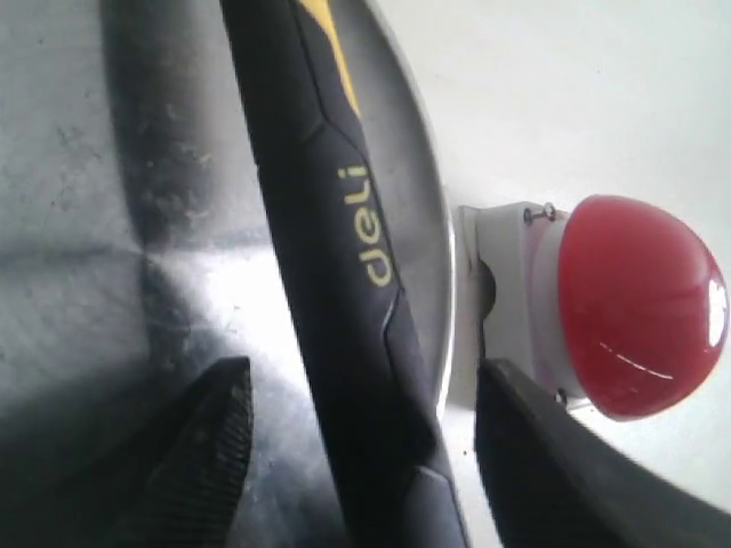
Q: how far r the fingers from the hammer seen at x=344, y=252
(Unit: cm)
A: roughly 4.1 centimeters
